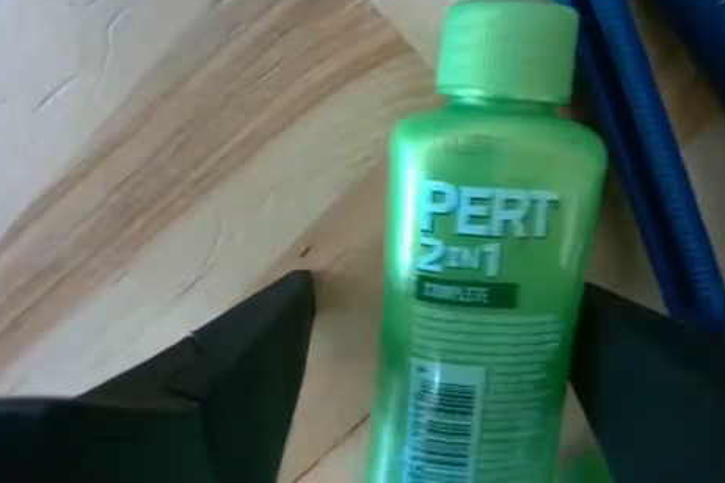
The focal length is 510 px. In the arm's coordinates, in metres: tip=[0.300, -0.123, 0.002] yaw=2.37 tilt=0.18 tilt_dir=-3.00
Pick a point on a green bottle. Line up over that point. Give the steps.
Green bottle: pixel (493, 264)
Going straight down, the gripper lands at: (434, 294)
Offset right in the picture ≈ 0.004 m
Offset up in the picture ≈ 0.016 m
Picture right, in the arm's axes = (cos(yaw), sin(yaw)) = (cos(2.37), sin(2.37)) = (-0.717, 0.697)
Picture up, in the arm's axes = (-sin(yaw), cos(yaw)) = (-0.697, -0.717)
Move = offset right × picture right + offset up × picture up = 0.004 × (-0.717, 0.697) + 0.016 × (-0.697, -0.717) = (-0.014, -0.009) m
Target = tip + move = (0.300, -0.123) + (-0.014, -0.009) = (0.286, -0.132) m
Distance to move = √((-0.014)² + (-0.009)²) = 0.017 m
Already lined up (within 0.02 m)? 0.017 < 0.02, so yes
